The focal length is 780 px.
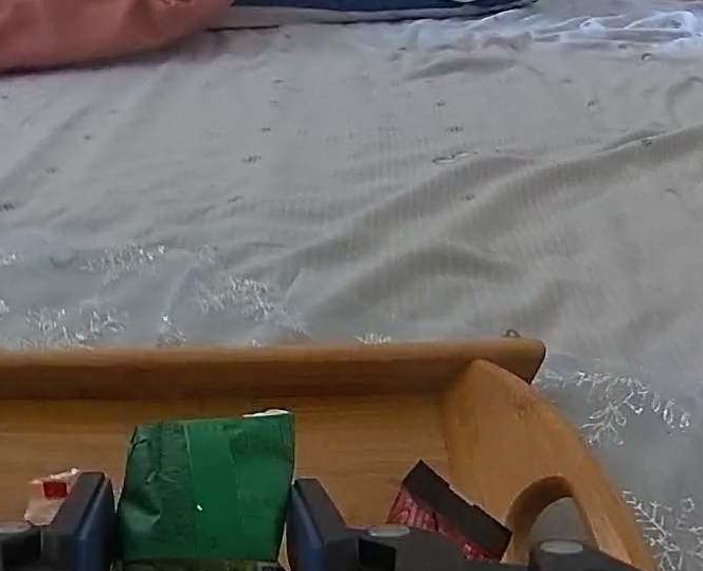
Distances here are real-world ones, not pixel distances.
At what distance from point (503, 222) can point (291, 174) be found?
152 millimetres

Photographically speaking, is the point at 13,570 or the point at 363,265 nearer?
the point at 13,570

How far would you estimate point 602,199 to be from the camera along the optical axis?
0.475 meters

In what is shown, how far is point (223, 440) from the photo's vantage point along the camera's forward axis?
13.3 centimetres

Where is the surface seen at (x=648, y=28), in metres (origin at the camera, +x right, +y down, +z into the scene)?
(0.432, -0.357, 1.026)

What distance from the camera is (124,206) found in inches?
18.43

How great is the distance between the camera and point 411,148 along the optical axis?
0.560m

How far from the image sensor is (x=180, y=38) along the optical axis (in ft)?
3.257

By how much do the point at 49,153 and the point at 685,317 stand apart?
0.468 meters

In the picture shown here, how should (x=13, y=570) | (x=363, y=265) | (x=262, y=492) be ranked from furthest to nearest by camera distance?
(x=363, y=265)
(x=262, y=492)
(x=13, y=570)

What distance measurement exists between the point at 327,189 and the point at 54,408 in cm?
25.5

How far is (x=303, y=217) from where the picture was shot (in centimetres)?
44.5

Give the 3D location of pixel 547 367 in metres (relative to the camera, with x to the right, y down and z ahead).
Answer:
(0.080, 0.032, 0.311)

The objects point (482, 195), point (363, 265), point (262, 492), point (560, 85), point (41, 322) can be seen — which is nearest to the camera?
point (262, 492)

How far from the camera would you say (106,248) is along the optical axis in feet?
1.332

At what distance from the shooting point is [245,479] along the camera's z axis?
129mm

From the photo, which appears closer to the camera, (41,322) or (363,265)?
(41,322)

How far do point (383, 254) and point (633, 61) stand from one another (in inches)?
23.06

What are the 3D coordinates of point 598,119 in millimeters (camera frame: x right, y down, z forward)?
(211, -137, 633)

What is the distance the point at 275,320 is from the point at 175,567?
0.723 feet

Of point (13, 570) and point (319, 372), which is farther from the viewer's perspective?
point (319, 372)

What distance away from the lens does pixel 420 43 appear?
3.013ft

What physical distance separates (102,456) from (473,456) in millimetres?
123
